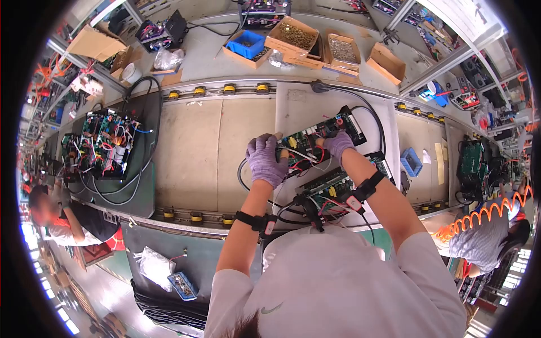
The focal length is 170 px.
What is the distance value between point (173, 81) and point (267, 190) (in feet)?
2.38

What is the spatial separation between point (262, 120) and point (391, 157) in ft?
2.06

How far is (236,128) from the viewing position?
0.73m

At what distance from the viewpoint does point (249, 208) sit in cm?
39.9

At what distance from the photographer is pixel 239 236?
0.37m

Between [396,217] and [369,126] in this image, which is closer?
[396,217]

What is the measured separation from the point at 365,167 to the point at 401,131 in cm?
74.6

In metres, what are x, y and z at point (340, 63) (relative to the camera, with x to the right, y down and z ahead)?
(0.261, -0.459, 0.621)

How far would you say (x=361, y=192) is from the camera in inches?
14.19

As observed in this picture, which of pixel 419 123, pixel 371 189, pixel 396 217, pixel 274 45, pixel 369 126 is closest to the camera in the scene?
pixel 396 217

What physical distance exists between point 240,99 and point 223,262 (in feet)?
2.17

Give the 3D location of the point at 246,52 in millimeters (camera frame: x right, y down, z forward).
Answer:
(-137, -472, 580)

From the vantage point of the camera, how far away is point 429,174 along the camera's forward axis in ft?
2.67

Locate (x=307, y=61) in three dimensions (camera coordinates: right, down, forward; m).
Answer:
(0.116, -0.452, 0.626)

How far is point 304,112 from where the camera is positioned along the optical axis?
66.5cm

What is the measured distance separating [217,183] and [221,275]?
1.488ft

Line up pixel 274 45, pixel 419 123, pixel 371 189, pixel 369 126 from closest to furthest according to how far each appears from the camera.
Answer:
pixel 371 189, pixel 274 45, pixel 369 126, pixel 419 123

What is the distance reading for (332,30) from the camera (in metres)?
0.69

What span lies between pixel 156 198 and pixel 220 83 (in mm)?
637

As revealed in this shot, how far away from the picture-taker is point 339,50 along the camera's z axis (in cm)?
63.6

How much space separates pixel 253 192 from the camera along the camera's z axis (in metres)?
0.41

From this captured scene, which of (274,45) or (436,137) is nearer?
(274,45)

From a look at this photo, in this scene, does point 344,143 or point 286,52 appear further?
point 286,52
